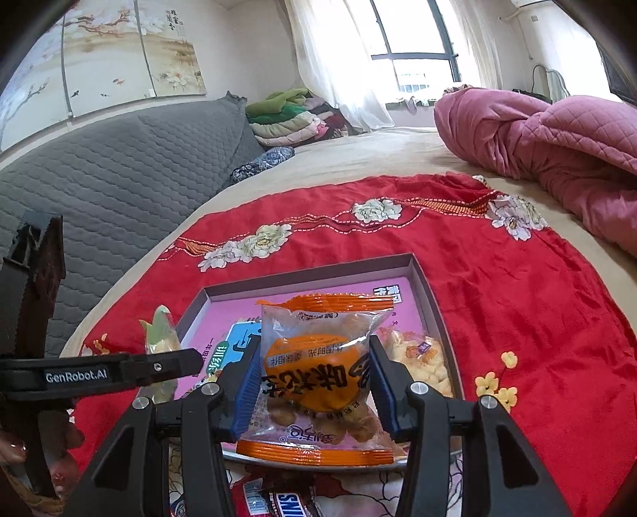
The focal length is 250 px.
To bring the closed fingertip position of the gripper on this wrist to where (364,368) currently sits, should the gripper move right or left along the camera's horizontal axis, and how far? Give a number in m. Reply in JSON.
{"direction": "right", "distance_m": 0.019}

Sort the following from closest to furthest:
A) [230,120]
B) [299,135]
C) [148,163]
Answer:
[148,163], [230,120], [299,135]

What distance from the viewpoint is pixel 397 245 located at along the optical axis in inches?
13.14

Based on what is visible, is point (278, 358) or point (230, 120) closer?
point (278, 358)

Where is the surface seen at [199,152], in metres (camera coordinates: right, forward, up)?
(-0.571, 0.986, 0.617)

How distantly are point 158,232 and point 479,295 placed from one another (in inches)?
36.34

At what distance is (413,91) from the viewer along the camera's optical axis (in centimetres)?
234.0

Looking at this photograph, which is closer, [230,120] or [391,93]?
[230,120]

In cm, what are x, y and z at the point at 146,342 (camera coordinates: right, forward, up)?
(-12.5, 14.5, -4.7)

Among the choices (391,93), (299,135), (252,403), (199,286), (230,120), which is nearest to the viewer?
(252,403)

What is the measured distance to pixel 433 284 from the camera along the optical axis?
0.254 metres

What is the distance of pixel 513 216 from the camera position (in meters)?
0.304

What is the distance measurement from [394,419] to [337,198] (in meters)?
0.509

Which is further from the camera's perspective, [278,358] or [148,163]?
[148,163]

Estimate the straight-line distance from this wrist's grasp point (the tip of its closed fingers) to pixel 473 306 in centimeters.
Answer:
17.6

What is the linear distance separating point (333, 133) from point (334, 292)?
1.748 metres

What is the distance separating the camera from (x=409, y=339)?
168 mm

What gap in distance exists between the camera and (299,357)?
93mm

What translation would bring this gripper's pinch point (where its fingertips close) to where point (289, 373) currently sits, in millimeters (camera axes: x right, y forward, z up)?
(-12, -35, -2)

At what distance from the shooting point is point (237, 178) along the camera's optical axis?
113.3cm

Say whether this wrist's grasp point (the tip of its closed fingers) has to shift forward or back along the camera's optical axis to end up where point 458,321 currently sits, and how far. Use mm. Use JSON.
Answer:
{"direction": "forward", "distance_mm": 78}

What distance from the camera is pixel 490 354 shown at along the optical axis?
16.5 cm

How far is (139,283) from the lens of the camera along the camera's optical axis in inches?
18.37

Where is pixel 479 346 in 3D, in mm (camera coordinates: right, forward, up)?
(145, 176, -61)

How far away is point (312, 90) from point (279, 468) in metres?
2.674

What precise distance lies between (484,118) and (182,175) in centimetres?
110.7

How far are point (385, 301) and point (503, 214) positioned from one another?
36.5 cm
